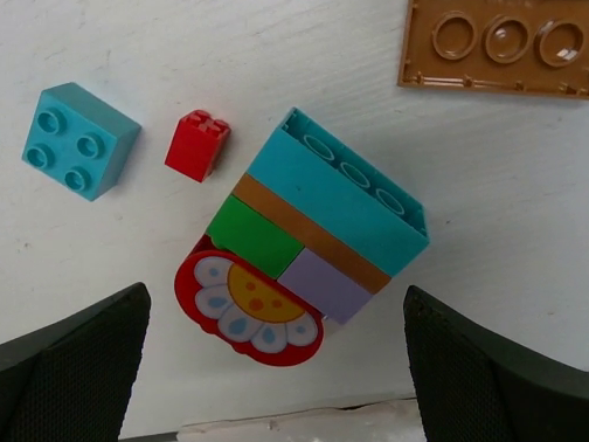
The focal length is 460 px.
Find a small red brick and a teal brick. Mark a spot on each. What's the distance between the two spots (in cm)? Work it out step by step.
Small red brick: pixel (198, 145), depth ≈ 16.8 cm
Teal brick: pixel (80, 140), depth ≈ 16.7 cm
Offset across the image ≈ 4.3 cm
Depth offset = 16.8 - 16.7 = 0.1 cm
Straight-line distance = √(offset across the image² + depth offset²) = √(4.3² + 0.1²) = 4.3 cm
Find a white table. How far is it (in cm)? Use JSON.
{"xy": [576, 193], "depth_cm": 16.9}
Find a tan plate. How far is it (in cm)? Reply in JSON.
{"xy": [518, 38], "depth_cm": 14.2}
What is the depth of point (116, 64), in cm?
17.3
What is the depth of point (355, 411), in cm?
23.6
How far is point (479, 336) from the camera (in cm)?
10.2
